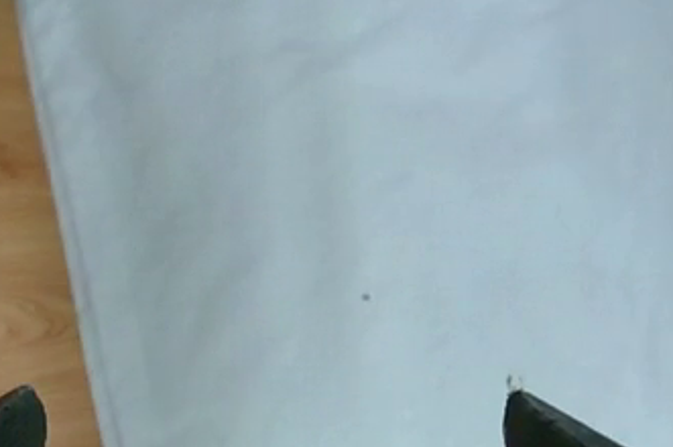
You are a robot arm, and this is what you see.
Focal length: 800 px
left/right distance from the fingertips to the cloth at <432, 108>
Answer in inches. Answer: 3.5 inches right
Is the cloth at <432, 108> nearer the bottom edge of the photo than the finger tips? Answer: no
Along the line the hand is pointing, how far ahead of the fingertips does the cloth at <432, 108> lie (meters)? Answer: 0.300 meters
